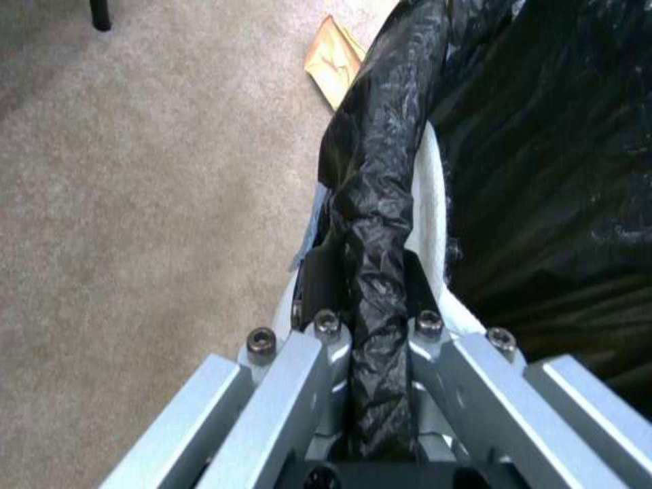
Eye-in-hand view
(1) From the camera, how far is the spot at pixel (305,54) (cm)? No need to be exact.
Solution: About 71 centimeters.
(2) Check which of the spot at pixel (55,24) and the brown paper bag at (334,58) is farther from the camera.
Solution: The brown paper bag at (334,58), by depth.
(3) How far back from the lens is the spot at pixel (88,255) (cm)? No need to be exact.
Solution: Roughly 41 centimeters from the viewpoint.
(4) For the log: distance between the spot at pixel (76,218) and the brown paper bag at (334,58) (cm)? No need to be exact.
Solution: Roughly 48 centimeters.
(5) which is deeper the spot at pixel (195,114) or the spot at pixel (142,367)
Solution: The spot at pixel (195,114) is more distant.
